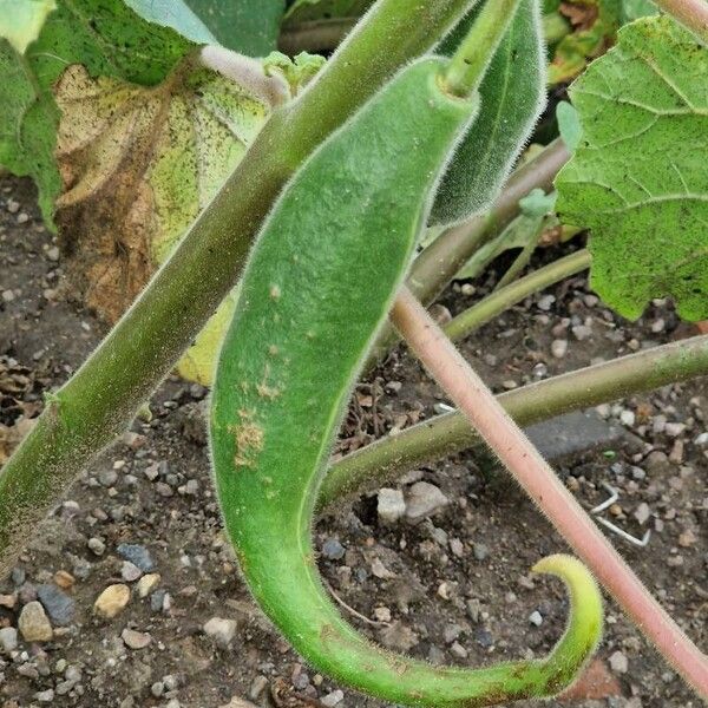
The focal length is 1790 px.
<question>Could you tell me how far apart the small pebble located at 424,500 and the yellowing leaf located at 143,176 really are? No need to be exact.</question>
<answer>14 cm.</answer>
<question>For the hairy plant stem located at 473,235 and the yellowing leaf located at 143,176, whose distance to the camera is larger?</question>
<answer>The hairy plant stem.</answer>
